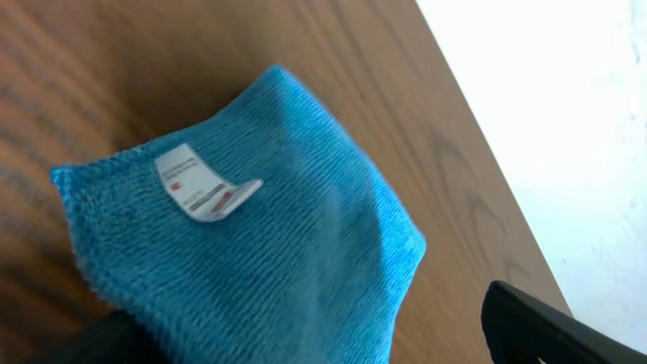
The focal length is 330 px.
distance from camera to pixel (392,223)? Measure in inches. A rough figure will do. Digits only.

7

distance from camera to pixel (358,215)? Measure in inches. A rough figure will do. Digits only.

7

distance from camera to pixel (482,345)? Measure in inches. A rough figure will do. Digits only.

13

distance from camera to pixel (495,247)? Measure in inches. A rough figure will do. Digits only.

15

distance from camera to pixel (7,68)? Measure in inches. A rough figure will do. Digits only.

4

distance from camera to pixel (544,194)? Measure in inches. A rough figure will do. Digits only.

18

